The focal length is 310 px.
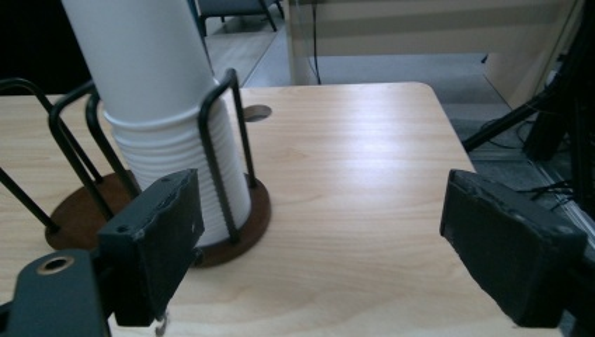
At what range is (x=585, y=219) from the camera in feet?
3.296

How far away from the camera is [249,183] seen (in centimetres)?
29.6

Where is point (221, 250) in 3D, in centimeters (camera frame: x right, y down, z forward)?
(-5.8, 6.4, 23.6)

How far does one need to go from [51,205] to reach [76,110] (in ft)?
0.803

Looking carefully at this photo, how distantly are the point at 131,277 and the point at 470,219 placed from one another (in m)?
0.083

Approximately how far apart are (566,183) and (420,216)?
1211mm

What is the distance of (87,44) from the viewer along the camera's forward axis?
6.24 inches

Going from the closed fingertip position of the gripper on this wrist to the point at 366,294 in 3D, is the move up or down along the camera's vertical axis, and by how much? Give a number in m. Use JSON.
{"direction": "down", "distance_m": 0.080}

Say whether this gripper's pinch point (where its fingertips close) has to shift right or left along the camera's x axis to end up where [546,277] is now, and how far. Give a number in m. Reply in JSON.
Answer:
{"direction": "right", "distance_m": 0.041}

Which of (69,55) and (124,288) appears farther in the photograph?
(69,55)

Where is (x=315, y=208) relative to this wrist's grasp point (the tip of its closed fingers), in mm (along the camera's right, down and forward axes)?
(8, 30, 165)

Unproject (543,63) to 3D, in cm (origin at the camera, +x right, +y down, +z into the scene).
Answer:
(112.4, -47.4, 137.7)

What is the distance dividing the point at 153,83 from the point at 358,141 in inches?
9.49

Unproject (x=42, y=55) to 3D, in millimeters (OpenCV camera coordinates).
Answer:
(-1037, -461, 1238)

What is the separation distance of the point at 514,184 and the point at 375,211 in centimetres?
119.8

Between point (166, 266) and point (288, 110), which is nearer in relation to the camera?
point (166, 266)

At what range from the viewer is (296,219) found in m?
0.268

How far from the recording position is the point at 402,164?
1.028 ft

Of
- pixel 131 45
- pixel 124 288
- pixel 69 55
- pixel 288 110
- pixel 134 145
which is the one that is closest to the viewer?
pixel 124 288

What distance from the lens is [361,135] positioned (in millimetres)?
362

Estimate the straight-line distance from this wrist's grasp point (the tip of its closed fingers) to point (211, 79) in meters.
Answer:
0.116

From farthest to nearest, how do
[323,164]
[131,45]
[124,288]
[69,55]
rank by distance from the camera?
[69,55]
[323,164]
[131,45]
[124,288]

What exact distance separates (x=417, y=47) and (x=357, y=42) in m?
0.285

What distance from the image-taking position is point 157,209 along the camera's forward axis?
0.071 meters

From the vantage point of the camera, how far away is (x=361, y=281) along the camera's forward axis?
0.714ft

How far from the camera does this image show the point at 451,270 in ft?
0.715

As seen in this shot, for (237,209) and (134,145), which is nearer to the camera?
(134,145)
